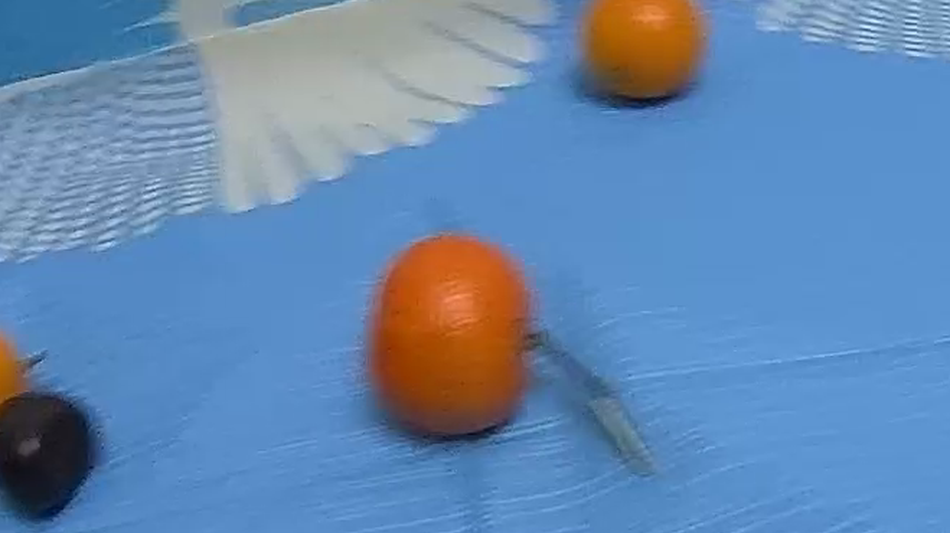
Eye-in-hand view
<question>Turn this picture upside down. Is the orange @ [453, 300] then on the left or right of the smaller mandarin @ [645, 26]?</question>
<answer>Right.</answer>
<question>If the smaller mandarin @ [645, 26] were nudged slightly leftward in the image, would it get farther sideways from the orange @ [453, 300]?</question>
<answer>No.</answer>
